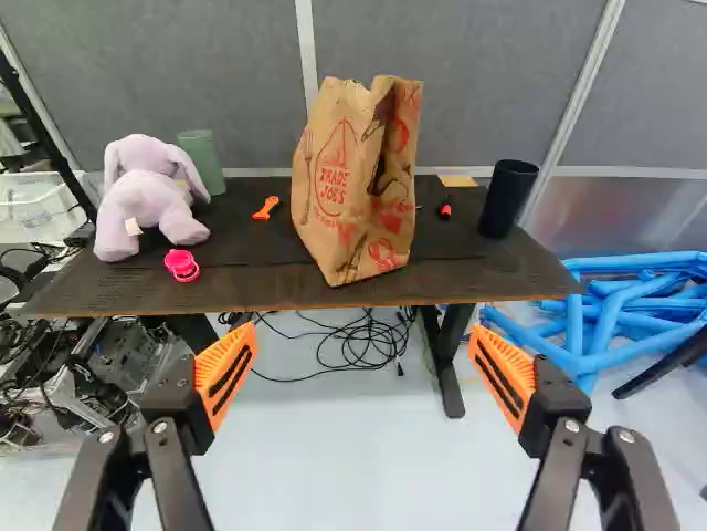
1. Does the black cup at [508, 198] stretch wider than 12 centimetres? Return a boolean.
false
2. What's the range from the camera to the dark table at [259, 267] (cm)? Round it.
roughly 57 centimetres
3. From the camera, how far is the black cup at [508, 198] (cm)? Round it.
roughly 58 centimetres
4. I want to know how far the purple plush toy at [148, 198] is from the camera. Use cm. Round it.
roughly 54 centimetres
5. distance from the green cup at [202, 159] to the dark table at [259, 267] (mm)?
roughly 414 millimetres
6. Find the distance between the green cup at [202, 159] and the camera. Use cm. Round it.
roughly 73 centimetres
